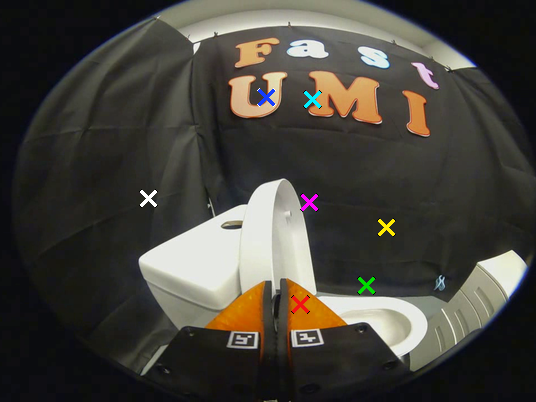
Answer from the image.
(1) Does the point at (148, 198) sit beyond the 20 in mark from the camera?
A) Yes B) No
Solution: A)
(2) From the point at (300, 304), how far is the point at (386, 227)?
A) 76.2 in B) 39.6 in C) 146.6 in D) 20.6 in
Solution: B)
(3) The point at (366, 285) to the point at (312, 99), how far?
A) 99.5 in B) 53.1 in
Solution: B)
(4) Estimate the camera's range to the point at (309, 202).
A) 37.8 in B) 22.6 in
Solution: A)
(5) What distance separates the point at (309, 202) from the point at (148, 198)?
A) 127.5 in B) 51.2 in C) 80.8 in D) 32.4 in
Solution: D)
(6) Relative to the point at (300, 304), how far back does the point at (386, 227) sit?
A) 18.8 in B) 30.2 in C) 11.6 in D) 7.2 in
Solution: B)
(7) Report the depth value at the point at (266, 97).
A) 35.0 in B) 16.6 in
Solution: A)
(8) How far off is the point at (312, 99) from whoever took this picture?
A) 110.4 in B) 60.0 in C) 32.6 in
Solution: C)
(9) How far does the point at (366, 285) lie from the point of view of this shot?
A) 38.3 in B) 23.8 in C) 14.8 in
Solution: A)
